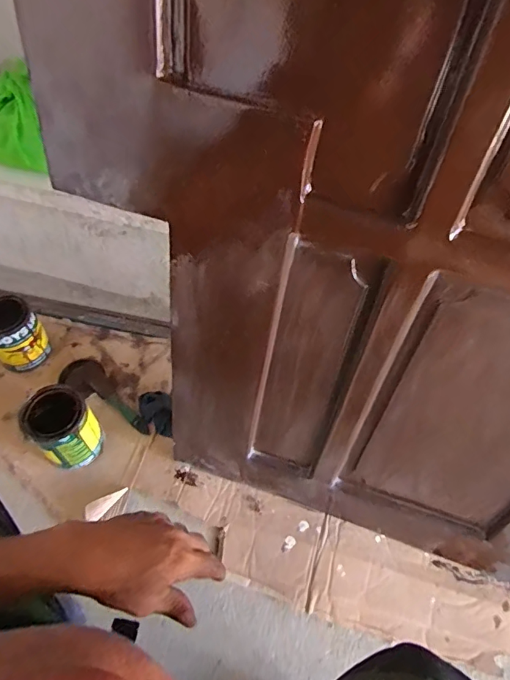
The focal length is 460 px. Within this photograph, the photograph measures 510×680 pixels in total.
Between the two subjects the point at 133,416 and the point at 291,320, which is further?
the point at 133,416

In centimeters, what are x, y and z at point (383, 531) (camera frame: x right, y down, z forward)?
(22.2, 33.1, 78.8)

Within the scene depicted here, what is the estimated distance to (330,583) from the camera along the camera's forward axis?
73.7 cm

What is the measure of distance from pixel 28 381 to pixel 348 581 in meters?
0.729

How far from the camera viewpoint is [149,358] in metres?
0.987

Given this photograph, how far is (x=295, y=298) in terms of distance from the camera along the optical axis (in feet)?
1.676

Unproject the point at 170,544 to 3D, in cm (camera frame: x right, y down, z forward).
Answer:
(-7.5, 18.2, 40.7)

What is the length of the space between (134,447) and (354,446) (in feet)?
1.437

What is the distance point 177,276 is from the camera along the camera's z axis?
529mm

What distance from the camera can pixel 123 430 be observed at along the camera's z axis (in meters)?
0.893

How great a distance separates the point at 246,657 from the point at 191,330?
0.503 m

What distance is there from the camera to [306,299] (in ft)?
1.670

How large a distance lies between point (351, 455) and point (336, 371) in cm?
17.5

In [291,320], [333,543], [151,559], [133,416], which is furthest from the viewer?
[133,416]

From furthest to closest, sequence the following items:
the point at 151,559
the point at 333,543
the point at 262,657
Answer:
the point at 333,543, the point at 262,657, the point at 151,559

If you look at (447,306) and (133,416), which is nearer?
(447,306)

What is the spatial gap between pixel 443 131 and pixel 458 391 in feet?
0.953

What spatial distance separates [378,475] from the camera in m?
0.687

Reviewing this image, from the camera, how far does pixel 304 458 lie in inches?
28.87

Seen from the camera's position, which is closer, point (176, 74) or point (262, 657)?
point (176, 74)

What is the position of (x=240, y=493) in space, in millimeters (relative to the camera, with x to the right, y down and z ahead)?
(-27, 278, 825)

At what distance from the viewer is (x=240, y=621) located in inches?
28.12

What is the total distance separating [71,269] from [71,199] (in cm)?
25.4
